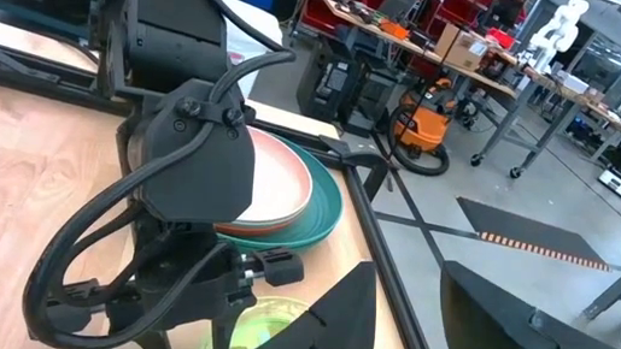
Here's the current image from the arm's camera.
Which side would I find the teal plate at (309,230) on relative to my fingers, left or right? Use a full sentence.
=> The side of the gripper that the teal plate is on is the left.
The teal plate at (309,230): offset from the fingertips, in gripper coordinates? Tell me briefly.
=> Move 85 mm left, 141 mm down and 355 mm forward.
